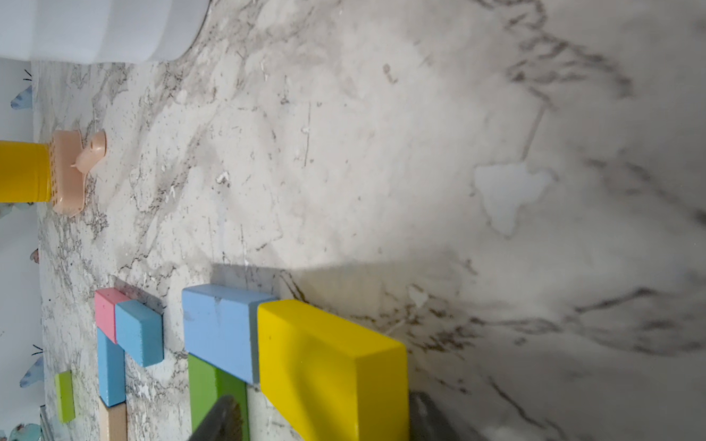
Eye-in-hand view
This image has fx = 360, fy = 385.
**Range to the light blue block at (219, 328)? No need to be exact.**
14 centimeters

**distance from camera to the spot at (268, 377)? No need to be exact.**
12 centimeters

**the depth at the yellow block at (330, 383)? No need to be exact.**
9 centimeters

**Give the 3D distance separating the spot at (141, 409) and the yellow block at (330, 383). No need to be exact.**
25 centimeters

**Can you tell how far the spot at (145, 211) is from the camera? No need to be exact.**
24 centimeters

